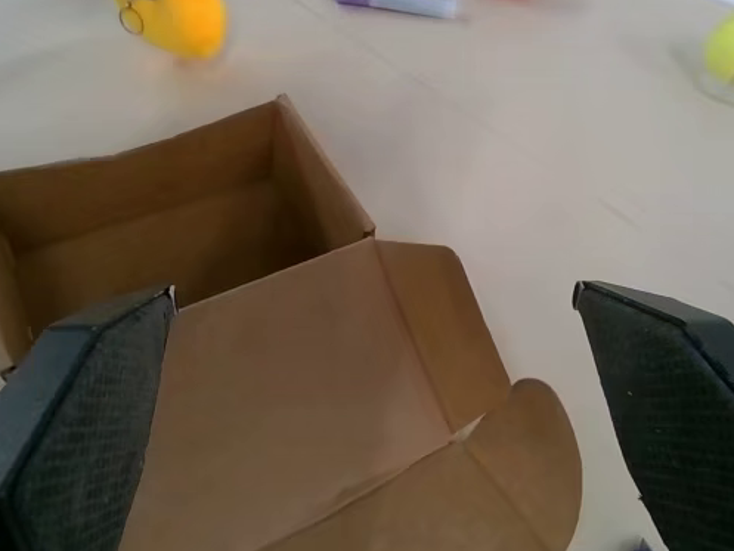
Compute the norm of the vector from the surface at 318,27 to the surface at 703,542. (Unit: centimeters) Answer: 48.6 centimeters
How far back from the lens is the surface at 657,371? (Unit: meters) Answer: 0.079 meters
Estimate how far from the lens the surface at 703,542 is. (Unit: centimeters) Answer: 7.1 centimeters
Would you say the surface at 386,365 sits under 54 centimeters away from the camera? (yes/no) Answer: yes
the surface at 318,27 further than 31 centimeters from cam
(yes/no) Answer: yes
